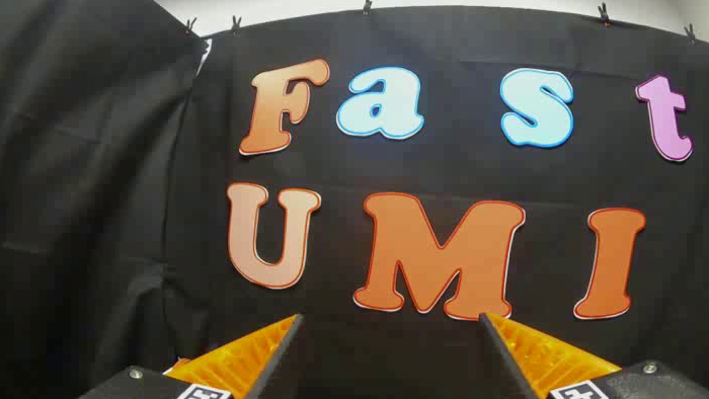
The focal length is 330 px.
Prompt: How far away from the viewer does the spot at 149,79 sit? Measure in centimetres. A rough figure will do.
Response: About 82 cm.

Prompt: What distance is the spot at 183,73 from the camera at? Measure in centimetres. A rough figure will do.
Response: Maybe 93 cm.

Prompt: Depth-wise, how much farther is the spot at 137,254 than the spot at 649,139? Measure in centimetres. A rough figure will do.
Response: The spot at 137,254 is farther by 25 cm.

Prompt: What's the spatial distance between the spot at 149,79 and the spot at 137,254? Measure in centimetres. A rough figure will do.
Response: Looks like 59 cm.

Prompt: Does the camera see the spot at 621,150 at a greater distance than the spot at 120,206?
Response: no

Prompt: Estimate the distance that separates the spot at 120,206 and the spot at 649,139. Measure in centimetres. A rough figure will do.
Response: Straight line: 140 cm.

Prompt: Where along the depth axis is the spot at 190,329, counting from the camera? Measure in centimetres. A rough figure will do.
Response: That's 84 cm.

